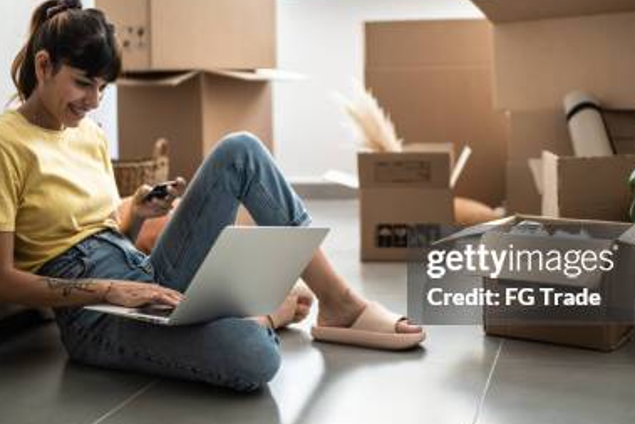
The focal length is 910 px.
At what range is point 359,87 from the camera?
3.24 m

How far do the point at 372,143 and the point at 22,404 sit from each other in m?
1.74

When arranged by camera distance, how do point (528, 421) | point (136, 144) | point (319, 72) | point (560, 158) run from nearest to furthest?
point (528, 421) < point (560, 158) < point (136, 144) < point (319, 72)

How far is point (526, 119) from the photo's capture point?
3.06 metres

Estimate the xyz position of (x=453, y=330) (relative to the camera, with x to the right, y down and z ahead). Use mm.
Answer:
(311, 272, 2115)

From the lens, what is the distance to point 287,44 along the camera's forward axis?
4.96 m

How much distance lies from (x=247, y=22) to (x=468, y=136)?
0.99 metres

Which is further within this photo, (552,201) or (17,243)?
(552,201)

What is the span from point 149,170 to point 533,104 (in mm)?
1307

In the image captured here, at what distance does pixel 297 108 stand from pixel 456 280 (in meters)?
2.54

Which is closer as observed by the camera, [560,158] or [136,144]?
[560,158]

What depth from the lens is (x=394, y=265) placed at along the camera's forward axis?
2.97m

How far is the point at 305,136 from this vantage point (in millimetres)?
5012

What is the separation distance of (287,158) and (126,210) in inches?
122

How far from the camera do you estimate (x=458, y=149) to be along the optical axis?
361cm

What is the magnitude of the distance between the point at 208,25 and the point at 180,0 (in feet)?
0.49

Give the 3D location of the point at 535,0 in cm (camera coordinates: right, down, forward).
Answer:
(67, -65, 277)

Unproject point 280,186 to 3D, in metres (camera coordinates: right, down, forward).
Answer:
(-0.08, -0.05, 1.92)

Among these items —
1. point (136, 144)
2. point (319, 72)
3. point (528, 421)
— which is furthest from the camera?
point (319, 72)

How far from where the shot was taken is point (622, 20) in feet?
9.02

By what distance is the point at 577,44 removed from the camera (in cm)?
283

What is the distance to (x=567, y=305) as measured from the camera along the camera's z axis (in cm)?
195

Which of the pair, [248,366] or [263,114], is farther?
[263,114]
